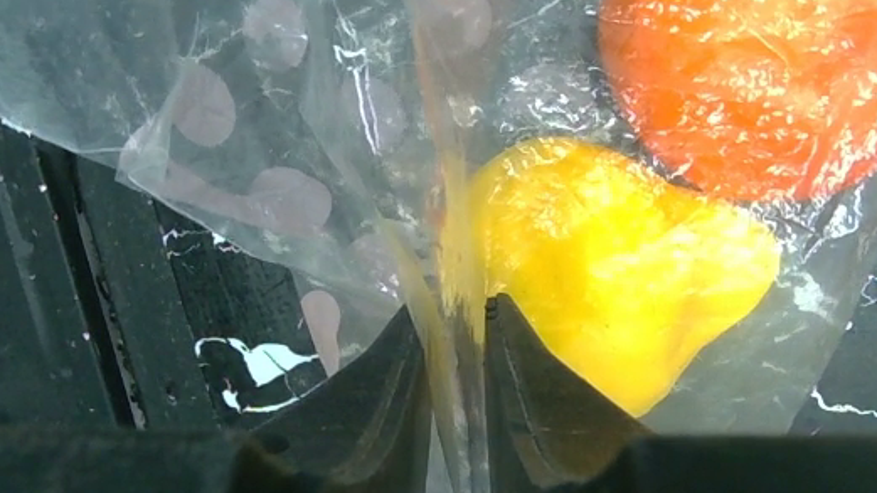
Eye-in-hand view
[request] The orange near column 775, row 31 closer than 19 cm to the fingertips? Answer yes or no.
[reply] yes
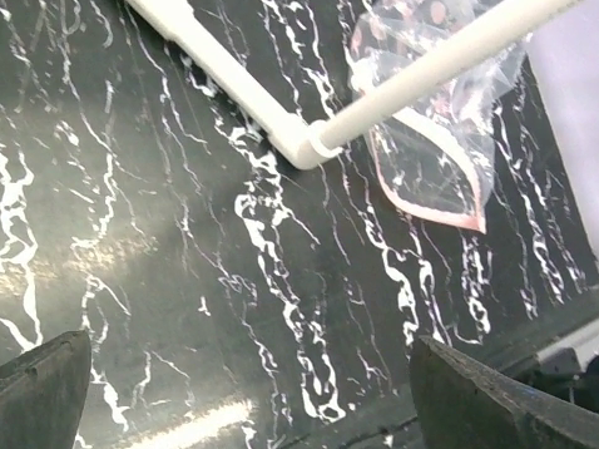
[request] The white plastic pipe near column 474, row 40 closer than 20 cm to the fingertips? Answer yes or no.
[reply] no
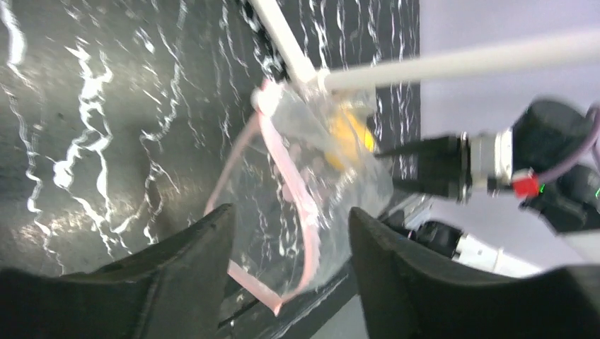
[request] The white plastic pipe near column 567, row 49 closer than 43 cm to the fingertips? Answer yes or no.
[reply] yes
